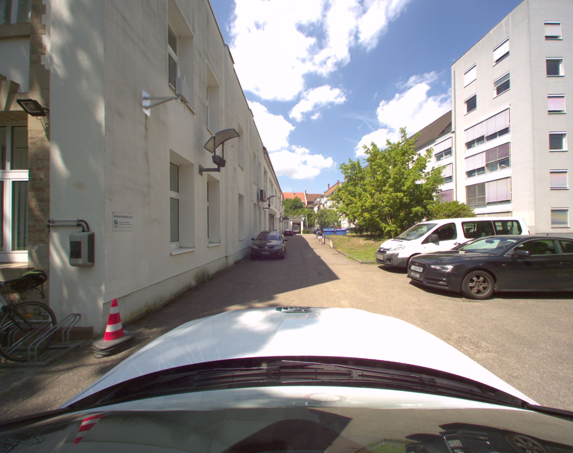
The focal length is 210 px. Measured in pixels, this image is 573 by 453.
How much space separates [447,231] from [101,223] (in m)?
9.57

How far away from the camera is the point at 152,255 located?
407 centimetres

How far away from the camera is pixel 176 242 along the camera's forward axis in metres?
5.43

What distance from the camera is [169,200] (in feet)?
15.1

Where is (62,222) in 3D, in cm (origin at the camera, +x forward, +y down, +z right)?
(313, -4, -333)

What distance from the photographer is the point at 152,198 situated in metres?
4.09

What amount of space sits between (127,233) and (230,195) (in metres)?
5.42

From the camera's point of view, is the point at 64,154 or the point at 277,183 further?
the point at 277,183

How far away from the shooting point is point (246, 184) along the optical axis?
12130 millimetres

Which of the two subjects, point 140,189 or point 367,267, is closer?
point 140,189

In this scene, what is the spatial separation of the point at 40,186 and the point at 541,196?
28.5 m

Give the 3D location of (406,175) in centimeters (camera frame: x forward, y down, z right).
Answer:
(1469, -336, 797)

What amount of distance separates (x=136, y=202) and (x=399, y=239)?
8.26m

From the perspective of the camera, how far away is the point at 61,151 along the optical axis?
123 inches

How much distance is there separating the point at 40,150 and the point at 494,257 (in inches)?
339

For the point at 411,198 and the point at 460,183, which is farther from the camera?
the point at 460,183

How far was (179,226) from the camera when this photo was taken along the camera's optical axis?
577cm

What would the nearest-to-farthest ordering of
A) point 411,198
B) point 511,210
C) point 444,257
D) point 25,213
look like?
point 25,213 < point 444,257 < point 411,198 < point 511,210

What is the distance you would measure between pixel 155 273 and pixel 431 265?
5983mm

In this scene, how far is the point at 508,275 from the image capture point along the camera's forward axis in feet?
15.0

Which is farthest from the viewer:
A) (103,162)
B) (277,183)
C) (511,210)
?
(277,183)

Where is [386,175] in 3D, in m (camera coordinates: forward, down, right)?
(15.09, -3.42, 6.75)

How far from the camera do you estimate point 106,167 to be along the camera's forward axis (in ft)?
10.2
